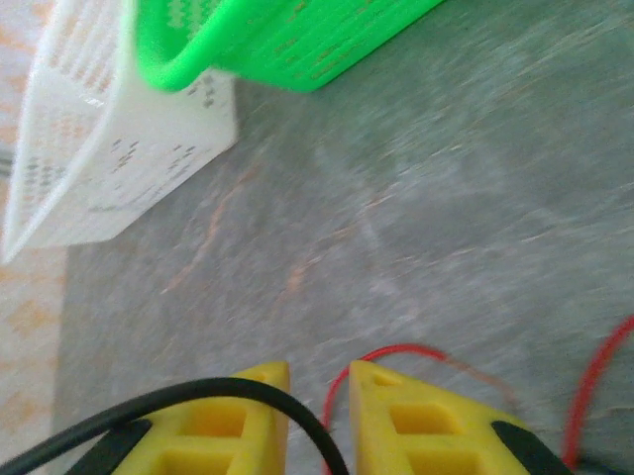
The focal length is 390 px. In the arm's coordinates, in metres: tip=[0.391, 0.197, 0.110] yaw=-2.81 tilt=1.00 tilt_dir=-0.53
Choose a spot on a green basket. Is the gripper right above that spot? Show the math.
Green basket: pixel (293, 45)
Where the gripper would land: (483, 358)
Gap right in the picture ≈ -0.055 m
Gap up in the picture ≈ 0.148 m
Picture right, in the arm's axes = (cos(yaw), sin(yaw)) = (cos(-2.81), sin(-2.81)) = (-0.946, -0.326)
Picture up, in the arm's axes = (-sin(yaw), cos(yaw)) = (0.326, -0.946)
Move = gap right * picture right + gap up * picture up = -0.055 * (-0.946, -0.326) + 0.148 * (0.326, -0.946) = (0.100, -0.122) m
Target = tip + move = (0.391, 0.197) + (0.100, -0.122) = (0.491, 0.075) m
Distance to move = sqrt(0.100^2 + (-0.122)^2) = 0.158 m
Lined up (within 0.02 m)? 0.158 >= 0.02, so no
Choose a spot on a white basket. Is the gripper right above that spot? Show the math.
White basket: pixel (109, 143)
Where the gripper would land: (483, 358)
Gap right in the picture ≈ -0.171 m
Gap up in the picture ≈ 0.120 m
Picture right, in the arm's axes = (cos(yaw), sin(yaw)) = (cos(-2.81), sin(-2.81)) = (-0.946, -0.326)
Picture up, in the arm's axes = (-sin(yaw), cos(yaw)) = (0.326, -0.946)
Move = gap right * picture right + gap up * picture up = -0.171 * (-0.946, -0.326) + 0.120 * (0.326, -0.946) = (0.201, -0.058) m
Target = tip + move = (0.391, 0.197) + (0.201, -0.058) = (0.592, 0.139) m
Distance to move = sqrt(0.201^2 + (-0.058)^2) = 0.209 m
Lined up (within 0.02 m)? 0.209 >= 0.02, so no
